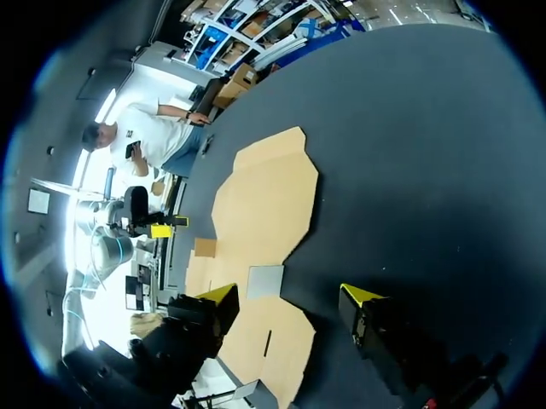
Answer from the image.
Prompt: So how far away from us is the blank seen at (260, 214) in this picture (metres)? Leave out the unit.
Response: 0.247

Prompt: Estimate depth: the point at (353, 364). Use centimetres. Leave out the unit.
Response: 11.1

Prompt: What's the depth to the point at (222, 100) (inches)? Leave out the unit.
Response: 65.6

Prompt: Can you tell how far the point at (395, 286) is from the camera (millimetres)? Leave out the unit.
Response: 111

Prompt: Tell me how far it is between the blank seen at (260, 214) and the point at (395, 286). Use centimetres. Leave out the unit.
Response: 18.9

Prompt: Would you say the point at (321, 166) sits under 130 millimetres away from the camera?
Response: nope

